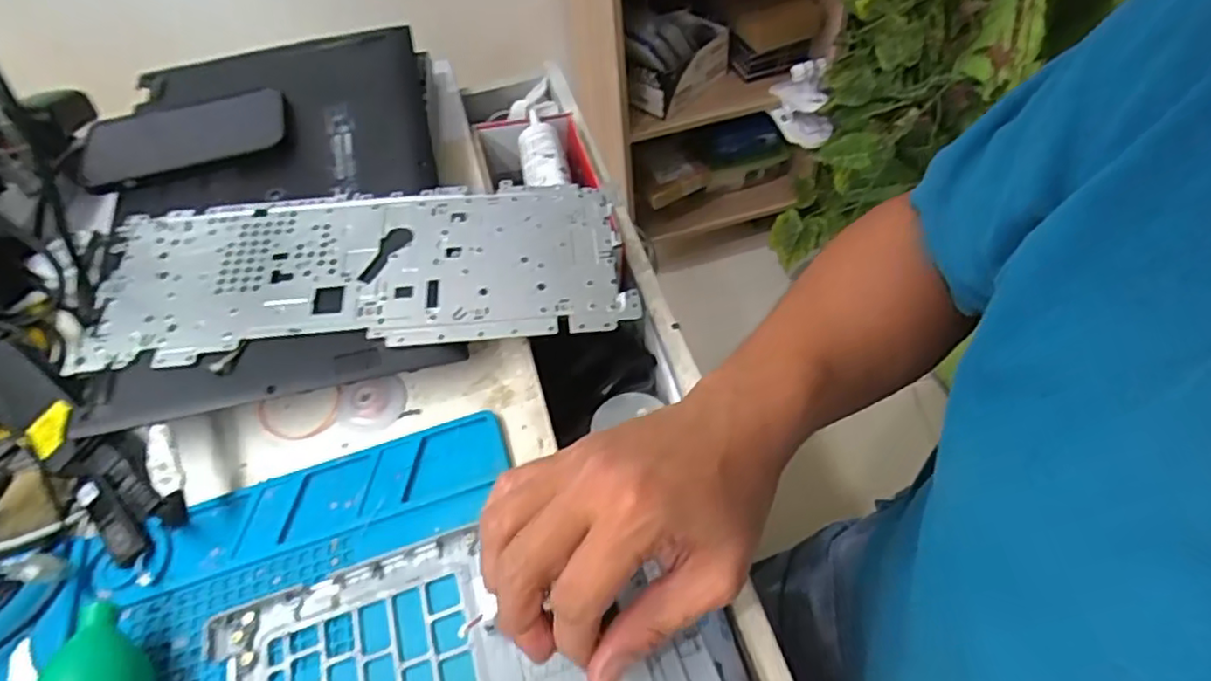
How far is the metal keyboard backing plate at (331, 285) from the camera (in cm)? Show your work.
Edges: (68, 350), (641, 299)
True span ~ 38.8 cm
Span in the image = sqrt((641 - 68)**2 + (350 - 299)**2) = 575 px
Focal length ~ 670 px
Distance = focal length * true span / span in the image = 670 * 38.8 / 575 = 45.2 cm
